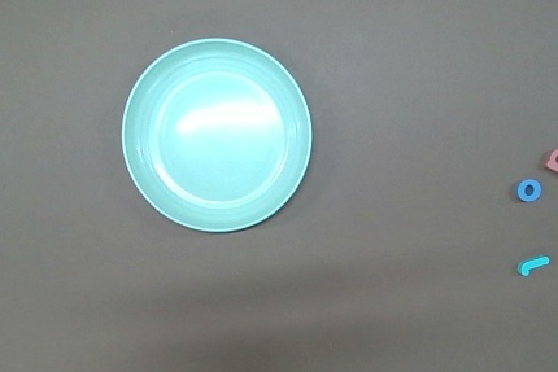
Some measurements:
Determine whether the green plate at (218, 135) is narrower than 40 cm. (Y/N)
Y
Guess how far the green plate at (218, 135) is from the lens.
54.0 cm
